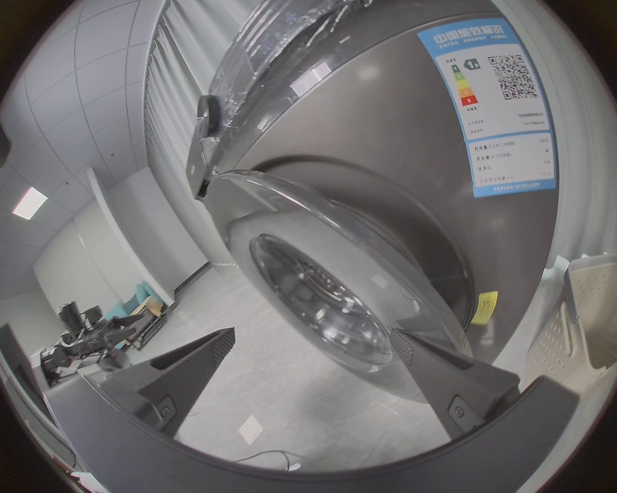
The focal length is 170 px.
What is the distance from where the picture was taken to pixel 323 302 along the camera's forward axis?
438 mm

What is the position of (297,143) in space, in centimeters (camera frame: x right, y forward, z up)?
(-1.1, 14.0, 9.5)

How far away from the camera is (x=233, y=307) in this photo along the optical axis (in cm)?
140.4

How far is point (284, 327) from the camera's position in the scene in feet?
3.023

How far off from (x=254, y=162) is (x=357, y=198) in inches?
5.20

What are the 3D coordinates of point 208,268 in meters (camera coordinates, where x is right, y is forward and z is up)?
(-2.287, 3.474, -0.514)

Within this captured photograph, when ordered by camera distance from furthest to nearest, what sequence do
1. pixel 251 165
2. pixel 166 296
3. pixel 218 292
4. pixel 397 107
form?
pixel 166 296
pixel 218 292
pixel 251 165
pixel 397 107

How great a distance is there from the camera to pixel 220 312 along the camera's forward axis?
1.449 m

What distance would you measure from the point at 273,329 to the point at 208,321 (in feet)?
3.000

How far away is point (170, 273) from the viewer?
304.8 cm

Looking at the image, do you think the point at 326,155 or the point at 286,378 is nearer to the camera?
the point at 326,155

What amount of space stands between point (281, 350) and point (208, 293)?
1.802 m

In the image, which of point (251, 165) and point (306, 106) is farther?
point (251, 165)

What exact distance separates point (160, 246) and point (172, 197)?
1.204 metres

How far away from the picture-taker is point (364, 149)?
11.2 cm

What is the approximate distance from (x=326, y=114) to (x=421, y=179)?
0.282 ft

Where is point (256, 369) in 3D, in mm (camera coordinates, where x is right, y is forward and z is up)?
(-268, 724, -641)

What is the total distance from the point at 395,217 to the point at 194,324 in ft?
6.747

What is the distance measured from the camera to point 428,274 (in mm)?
145

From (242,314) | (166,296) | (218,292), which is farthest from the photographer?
(166,296)

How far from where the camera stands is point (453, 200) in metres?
0.093

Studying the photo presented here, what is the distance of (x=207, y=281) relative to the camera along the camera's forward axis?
258.9cm
